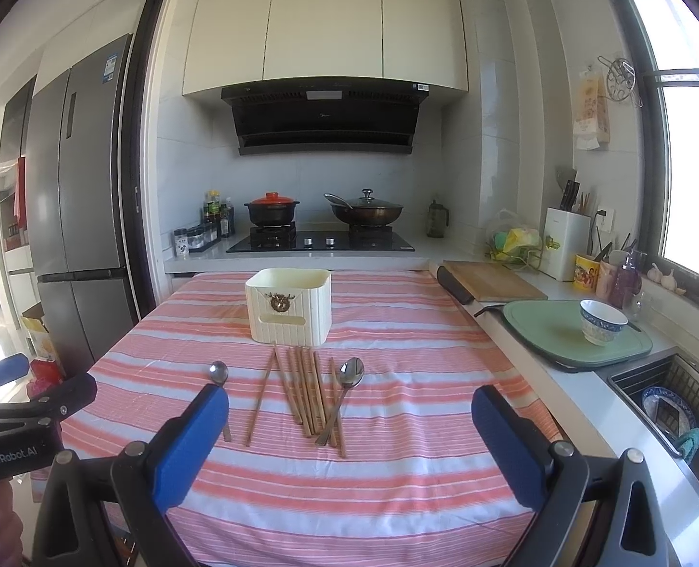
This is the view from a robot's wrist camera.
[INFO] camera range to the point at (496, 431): 3.2 inches
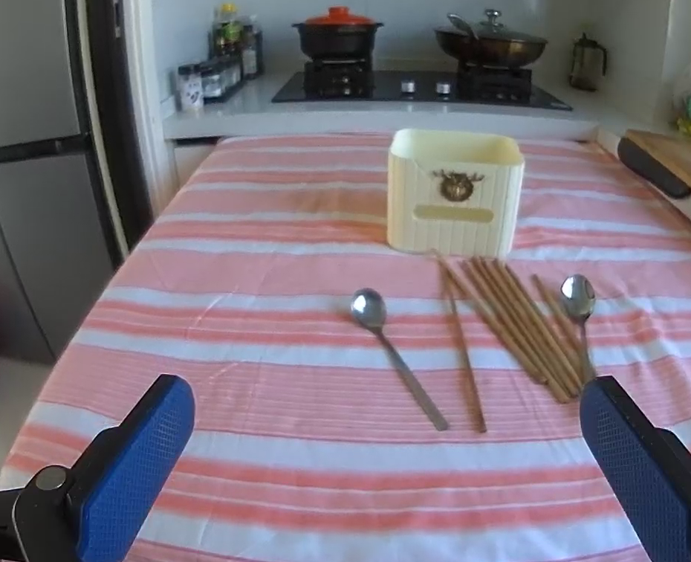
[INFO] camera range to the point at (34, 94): 33.6 inches
